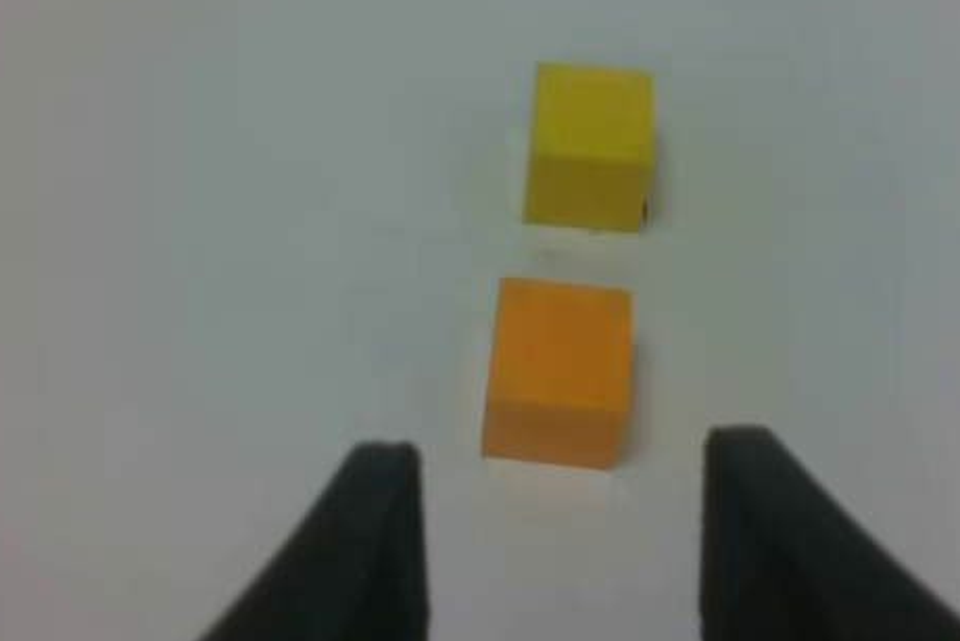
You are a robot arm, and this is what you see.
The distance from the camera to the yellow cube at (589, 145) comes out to 40 cm.
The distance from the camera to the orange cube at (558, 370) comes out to 35 cm.
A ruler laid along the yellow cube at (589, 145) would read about 6 cm.
